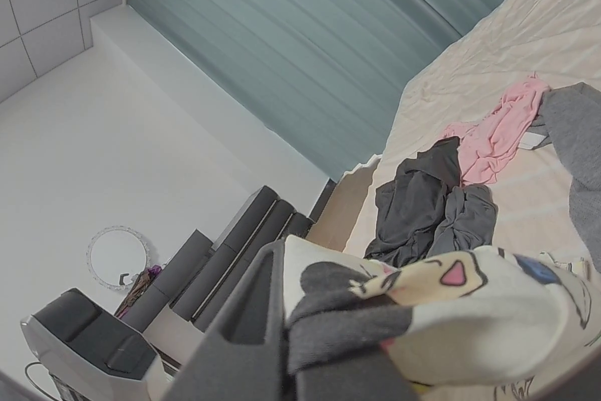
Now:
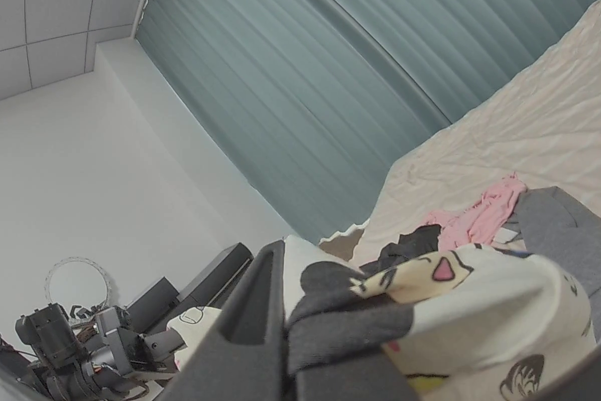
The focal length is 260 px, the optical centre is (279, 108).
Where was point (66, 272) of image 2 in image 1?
[104, 243]
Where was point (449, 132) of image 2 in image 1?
[461, 44]
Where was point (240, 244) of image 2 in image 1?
[265, 187]
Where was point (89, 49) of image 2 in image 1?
[84, 25]
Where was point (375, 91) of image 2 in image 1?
[379, 11]
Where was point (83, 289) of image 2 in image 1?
[123, 255]
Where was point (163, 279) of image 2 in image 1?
[196, 232]
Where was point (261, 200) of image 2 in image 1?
[280, 141]
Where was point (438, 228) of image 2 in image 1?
[456, 140]
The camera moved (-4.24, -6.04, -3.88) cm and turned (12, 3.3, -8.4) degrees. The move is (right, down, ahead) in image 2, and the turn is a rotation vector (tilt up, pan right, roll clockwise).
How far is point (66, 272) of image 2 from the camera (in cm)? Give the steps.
In image 1: (104, 243)
Lens distortion: too large to triangulate
Estimated depth ≈ 136.0 cm
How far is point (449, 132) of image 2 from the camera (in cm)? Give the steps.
In image 1: (461, 44)
Lens distortion: too large to triangulate
Estimated depth ≈ 103.7 cm
